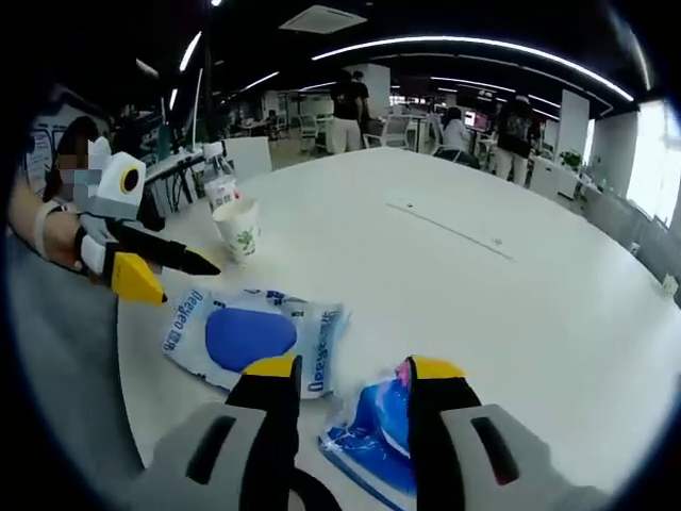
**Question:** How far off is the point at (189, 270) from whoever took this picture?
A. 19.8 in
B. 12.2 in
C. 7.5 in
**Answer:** C. 7.5 in

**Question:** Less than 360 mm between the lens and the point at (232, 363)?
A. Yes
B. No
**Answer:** A. Yes

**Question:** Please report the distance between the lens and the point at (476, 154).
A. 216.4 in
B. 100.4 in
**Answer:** B. 100.4 in

